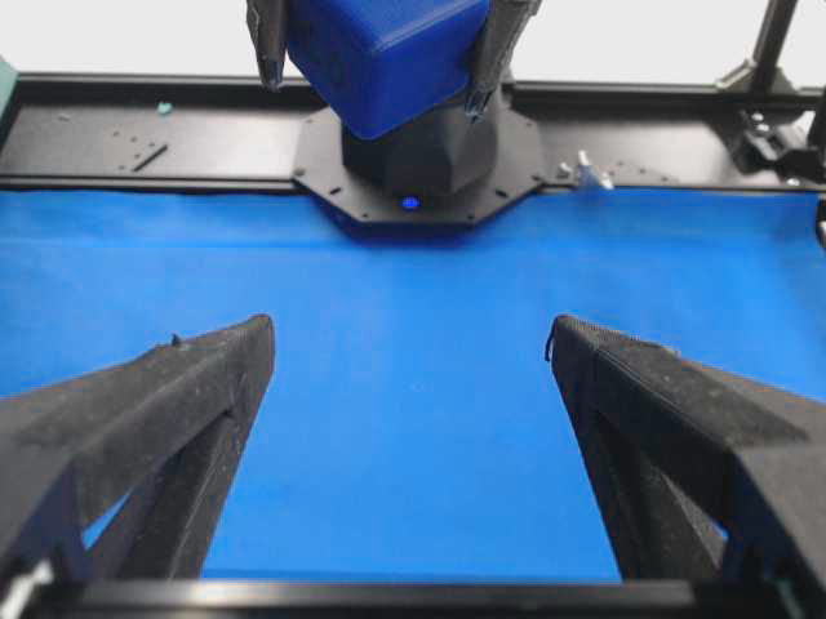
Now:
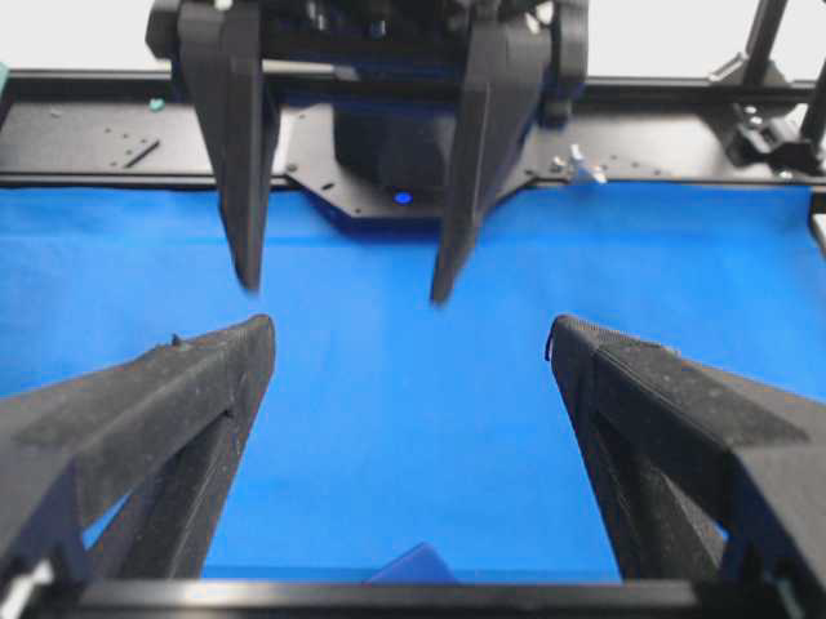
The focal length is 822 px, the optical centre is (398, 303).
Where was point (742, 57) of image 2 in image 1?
[750, 64]
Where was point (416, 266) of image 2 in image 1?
[421, 271]
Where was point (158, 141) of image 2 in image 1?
[166, 144]
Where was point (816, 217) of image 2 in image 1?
[822, 225]
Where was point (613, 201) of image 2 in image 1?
[621, 208]
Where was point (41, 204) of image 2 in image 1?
[50, 207]
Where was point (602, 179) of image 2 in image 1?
[609, 185]
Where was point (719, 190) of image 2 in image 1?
[726, 196]
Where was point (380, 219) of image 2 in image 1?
[387, 224]
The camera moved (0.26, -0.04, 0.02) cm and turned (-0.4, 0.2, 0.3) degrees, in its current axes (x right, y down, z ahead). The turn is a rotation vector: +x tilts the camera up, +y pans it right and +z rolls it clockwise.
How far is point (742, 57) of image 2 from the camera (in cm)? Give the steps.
Match in image 1: (750, 64)
Lens distortion: small
With the camera's turn undone = (750, 64) rotated by (0.4, -0.2, -0.3) degrees = (746, 56)
Parallax in x = 746 − 742 = 4 px, too small to triangulate
Depth ≈ 75.0 cm
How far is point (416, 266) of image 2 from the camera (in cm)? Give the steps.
Match in image 1: (421, 271)
Lens distortion: small
With the camera's turn undone = (421, 271) rotated by (0.4, -0.2, -0.3) degrees = (418, 265)
Parallax in x = 418 − 416 = 2 px, too small to triangulate
Depth ≈ 59.3 cm
